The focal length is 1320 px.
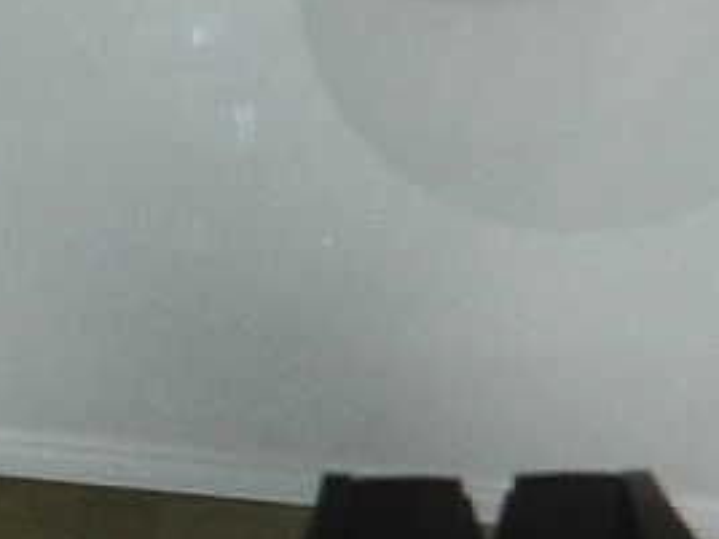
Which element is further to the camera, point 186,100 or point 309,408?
point 186,100

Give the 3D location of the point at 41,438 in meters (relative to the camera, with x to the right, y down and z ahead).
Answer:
(-0.070, 0.037, 0.300)

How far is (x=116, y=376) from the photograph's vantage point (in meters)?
0.303

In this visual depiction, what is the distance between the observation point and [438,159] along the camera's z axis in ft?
1.026

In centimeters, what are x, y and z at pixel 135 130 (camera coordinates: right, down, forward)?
(-5.3, -3.3, 32.0)

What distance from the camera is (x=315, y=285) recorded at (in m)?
0.306

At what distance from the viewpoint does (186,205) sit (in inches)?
12.35

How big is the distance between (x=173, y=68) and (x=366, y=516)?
0.236m

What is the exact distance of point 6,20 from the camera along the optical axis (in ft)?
1.085

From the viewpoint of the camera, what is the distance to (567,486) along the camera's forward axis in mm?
107

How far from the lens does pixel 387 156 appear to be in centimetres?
31.4

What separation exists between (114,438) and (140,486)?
12mm

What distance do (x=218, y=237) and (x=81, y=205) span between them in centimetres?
3.3

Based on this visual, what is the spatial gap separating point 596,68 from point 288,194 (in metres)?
0.081

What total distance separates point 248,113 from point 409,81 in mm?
40

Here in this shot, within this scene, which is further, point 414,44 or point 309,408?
point 414,44

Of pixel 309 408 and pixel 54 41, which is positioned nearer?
pixel 309 408

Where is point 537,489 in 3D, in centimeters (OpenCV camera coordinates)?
(1.5, 1.8, 10.7)

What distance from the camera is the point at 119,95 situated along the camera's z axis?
32.3 centimetres

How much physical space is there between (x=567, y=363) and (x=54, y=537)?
82.3 centimetres

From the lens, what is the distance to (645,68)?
0.315 m
